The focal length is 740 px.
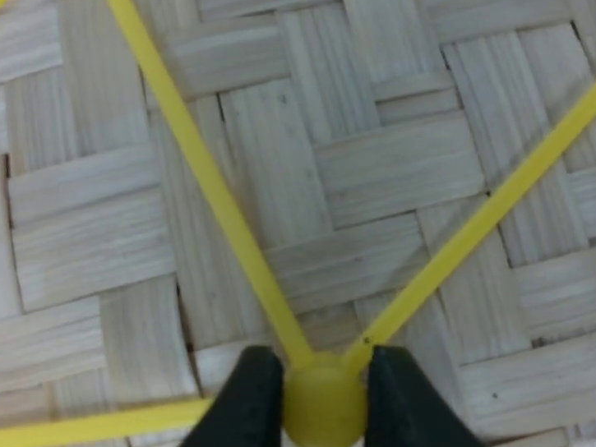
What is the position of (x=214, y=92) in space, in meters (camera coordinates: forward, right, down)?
(0.135, -0.015, -0.024)

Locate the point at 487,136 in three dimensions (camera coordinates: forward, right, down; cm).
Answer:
(13.2, 3.4, -1.5)

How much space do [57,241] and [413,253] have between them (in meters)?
0.06

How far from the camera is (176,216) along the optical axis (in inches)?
5.13

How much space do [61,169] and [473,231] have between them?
0.07 metres

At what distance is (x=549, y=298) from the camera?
0.417 ft

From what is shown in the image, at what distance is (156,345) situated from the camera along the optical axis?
0.13 metres

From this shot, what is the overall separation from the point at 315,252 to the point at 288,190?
1.2 cm

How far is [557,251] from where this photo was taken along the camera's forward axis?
128mm

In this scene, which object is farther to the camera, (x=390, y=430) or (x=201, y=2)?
(x=201, y=2)

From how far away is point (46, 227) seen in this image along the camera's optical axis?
0.436 feet

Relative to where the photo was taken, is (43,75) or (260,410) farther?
(43,75)

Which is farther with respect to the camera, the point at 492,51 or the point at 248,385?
the point at 492,51

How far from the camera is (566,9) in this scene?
0.448 ft

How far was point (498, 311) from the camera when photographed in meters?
0.13

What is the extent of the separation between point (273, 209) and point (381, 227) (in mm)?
19

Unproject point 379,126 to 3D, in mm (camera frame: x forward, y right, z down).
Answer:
(132, 15, -17)

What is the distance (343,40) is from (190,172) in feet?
0.12

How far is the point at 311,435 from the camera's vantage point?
0.11 m

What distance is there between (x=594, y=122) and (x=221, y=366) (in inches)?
3.12

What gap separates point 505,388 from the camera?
0.407 feet
